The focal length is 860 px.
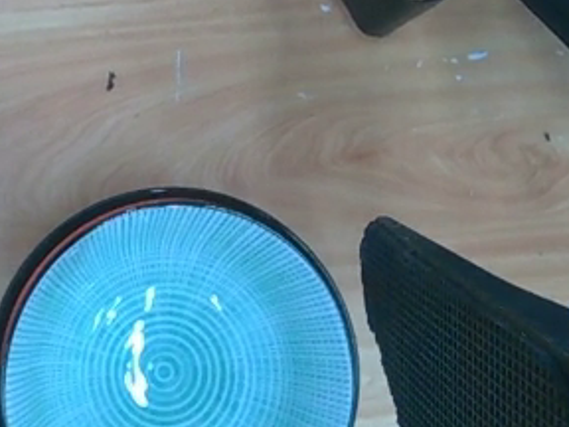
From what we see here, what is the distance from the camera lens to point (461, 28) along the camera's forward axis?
0.390 meters

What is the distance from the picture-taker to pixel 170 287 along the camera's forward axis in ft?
0.947

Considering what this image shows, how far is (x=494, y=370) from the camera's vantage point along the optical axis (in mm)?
109

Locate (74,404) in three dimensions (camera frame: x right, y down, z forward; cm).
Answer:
(-6.9, 6.2, 27.8)

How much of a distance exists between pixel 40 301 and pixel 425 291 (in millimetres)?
161

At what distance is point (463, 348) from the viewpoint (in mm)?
117

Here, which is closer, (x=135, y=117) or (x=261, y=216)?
(x=261, y=216)

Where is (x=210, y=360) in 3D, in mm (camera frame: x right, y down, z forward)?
(-27, 50, 301)

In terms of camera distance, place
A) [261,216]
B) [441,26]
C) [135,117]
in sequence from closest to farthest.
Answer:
[261,216]
[135,117]
[441,26]

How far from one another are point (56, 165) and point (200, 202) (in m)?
0.097

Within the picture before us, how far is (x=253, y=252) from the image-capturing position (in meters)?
0.285

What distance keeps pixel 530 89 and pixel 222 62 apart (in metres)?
0.136

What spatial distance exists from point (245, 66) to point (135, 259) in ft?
0.399

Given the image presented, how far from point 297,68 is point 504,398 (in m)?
0.277

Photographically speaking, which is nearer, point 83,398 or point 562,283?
point 83,398

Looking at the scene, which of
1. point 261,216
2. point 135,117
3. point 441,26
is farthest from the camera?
point 441,26

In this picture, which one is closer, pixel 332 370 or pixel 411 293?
pixel 411 293

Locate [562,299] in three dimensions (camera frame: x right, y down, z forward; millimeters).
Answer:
(113, 35, 396)

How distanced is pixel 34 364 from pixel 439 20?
23.2 cm

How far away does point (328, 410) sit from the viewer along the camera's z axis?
0.289m

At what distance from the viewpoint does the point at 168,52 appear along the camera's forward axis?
356mm

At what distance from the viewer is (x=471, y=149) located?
1.276ft

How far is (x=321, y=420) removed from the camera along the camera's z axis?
290 mm
